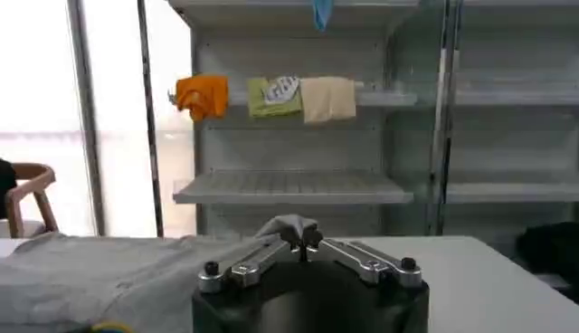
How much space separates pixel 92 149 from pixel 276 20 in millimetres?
1308

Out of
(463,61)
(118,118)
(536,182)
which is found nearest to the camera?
(536,182)

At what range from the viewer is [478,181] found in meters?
1.310

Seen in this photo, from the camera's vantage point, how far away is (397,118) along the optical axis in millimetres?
1360

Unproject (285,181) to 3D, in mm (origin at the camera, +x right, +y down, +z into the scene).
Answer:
(-33, 40, 1305)

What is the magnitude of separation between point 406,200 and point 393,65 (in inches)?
24.95

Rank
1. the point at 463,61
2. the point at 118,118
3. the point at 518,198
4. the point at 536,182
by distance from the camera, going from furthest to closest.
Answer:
the point at 118,118
the point at 463,61
the point at 536,182
the point at 518,198

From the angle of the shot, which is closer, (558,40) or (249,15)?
(249,15)

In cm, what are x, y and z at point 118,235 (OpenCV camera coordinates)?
(-107.2, 39.0, 183.1)

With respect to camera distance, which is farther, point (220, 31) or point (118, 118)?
point (118, 118)

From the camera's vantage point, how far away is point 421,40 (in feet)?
3.529

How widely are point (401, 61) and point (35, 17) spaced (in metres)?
1.935

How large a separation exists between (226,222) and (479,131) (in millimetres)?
1334

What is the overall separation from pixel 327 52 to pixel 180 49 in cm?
79.6

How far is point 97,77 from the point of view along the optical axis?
166.4 centimetres

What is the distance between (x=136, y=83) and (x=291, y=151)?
3.175 ft

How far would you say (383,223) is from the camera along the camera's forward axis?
1483 mm

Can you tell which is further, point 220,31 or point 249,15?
point 220,31

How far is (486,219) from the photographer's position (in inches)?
59.61

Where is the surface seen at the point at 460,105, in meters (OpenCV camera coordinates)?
(0.598, -0.239, 1.065)

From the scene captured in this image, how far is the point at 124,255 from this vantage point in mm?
519

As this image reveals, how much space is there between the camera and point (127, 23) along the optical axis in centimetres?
160.0

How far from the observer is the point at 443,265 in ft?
1.600
